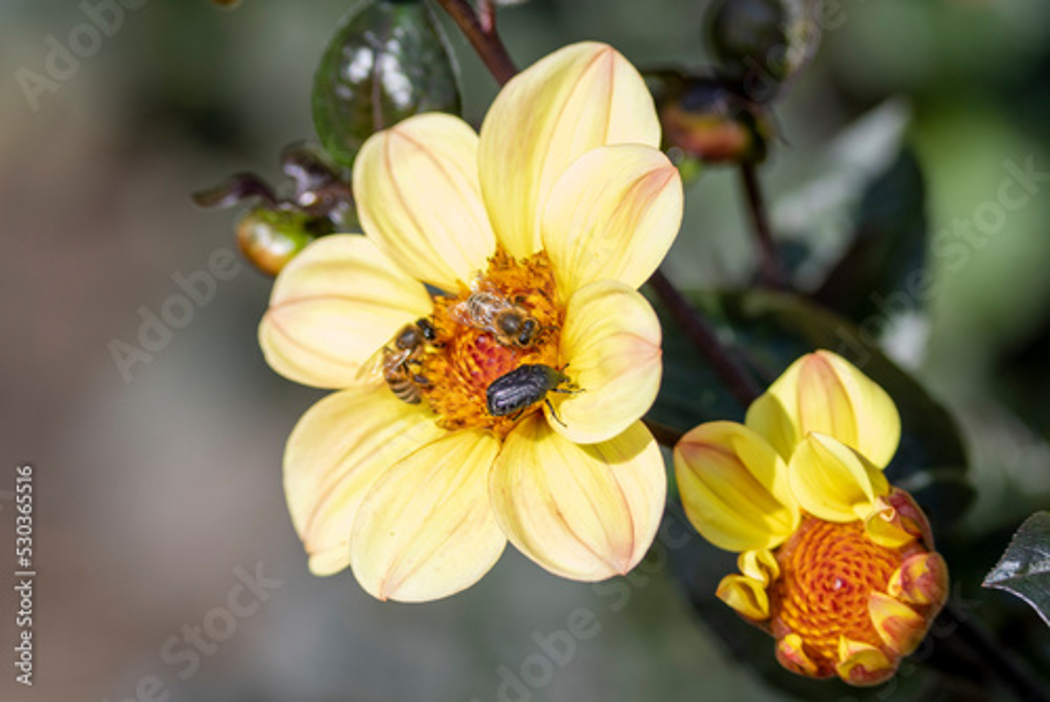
distance the green leaf located at <790, 341> to the orange flower center located at <492, 343>:
5.5 cm
foreground pick, the pale yellow petal located at <557, 131> vs the green leaf located at <790, 341>:
The pale yellow petal
viewer distance to the plant stem located at <706, 341>:
24.5 cm
the spot at pixel <899, 314> or the orange flower center located at <492, 343> in front:
The orange flower center located at <492, 343>
the spot at pixel <759, 322> to the bud with orange center located at <826, 515> depth separation:
5.3 cm
the spot at pixel <752, 511> camera depth:
23.2 cm
